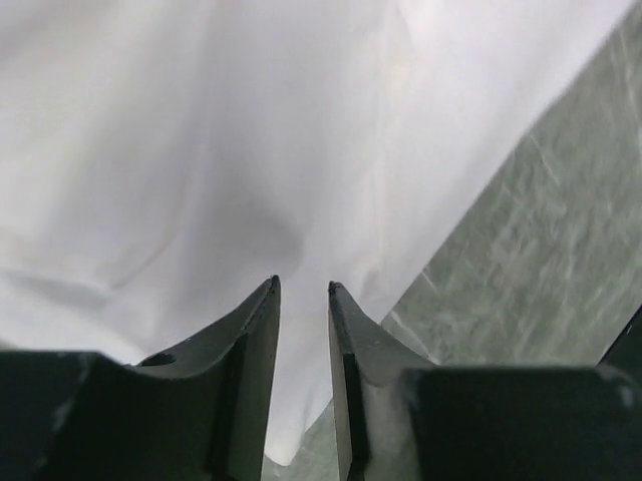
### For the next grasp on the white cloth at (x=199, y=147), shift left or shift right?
left

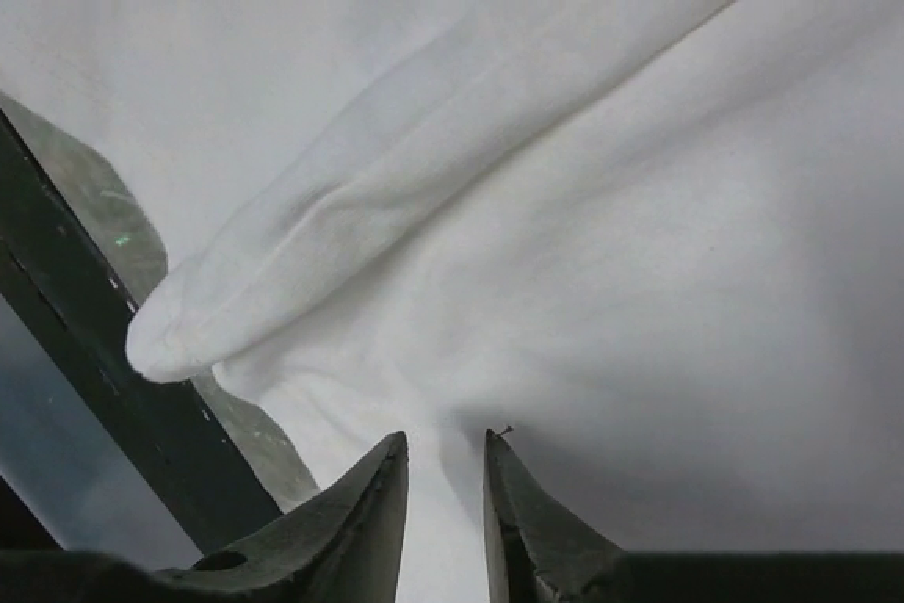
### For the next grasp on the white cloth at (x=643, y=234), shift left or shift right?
right

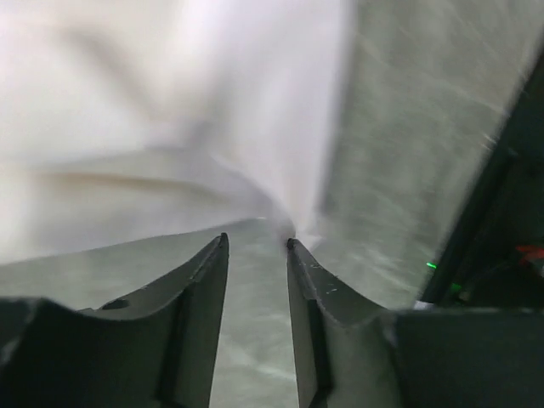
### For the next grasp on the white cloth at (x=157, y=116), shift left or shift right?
left

